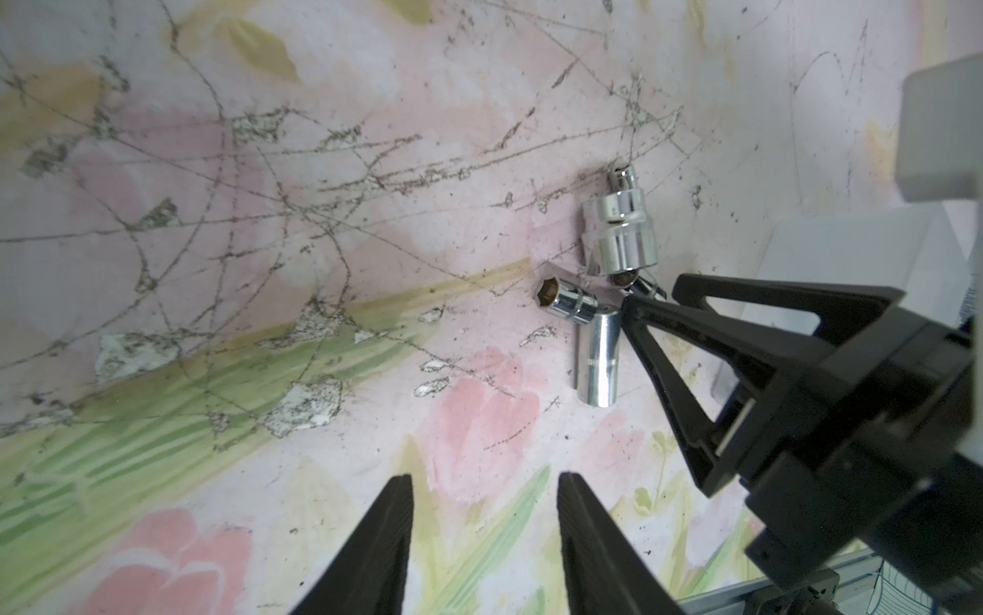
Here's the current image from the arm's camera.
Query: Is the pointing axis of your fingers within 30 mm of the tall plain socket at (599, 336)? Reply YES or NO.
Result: NO.
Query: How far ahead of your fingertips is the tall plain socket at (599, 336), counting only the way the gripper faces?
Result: The fingertips would come level with the tall plain socket at (599, 336) after a forward move of 78 mm.
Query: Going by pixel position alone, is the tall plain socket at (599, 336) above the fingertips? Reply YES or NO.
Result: YES.
